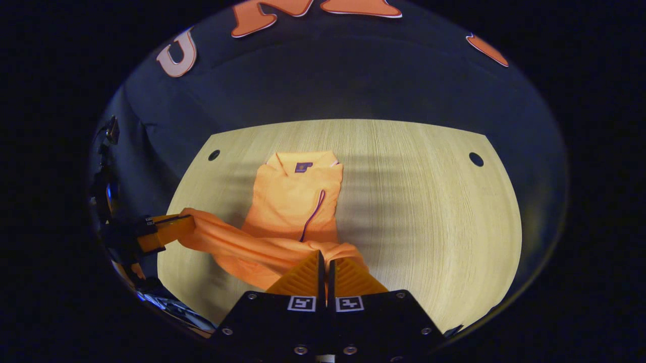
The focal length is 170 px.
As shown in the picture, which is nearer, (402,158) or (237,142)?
(402,158)

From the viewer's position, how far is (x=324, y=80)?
1.030 feet

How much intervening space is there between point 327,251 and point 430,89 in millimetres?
433

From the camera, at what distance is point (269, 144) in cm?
45.4

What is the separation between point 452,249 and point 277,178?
402 millimetres

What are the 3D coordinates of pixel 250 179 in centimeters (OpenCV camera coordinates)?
(-18.8, -1.7, 38.3)

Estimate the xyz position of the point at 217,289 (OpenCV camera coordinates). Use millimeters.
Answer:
(-231, 255, 220)

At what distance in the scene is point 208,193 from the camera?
391 millimetres

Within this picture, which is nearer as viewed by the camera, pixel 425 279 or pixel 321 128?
pixel 425 279

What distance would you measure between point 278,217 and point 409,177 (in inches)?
10.99

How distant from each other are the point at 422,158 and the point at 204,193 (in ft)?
1.988

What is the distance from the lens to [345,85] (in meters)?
0.322

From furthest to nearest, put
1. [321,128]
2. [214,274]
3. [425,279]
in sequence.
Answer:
[321,128] > [214,274] > [425,279]

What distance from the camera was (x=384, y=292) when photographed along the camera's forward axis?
0.067 meters

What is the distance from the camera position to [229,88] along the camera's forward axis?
1.119 ft

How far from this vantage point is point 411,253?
0.718 feet

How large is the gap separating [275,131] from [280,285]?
509 millimetres

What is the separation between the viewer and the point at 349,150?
381 millimetres

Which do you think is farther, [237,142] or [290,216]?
[237,142]

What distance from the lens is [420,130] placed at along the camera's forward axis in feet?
1.235

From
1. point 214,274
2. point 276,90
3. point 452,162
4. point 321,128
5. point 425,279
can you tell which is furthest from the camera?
point 321,128

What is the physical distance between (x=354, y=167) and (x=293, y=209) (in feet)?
0.546

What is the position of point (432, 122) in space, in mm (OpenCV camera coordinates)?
(320, -212, 362)
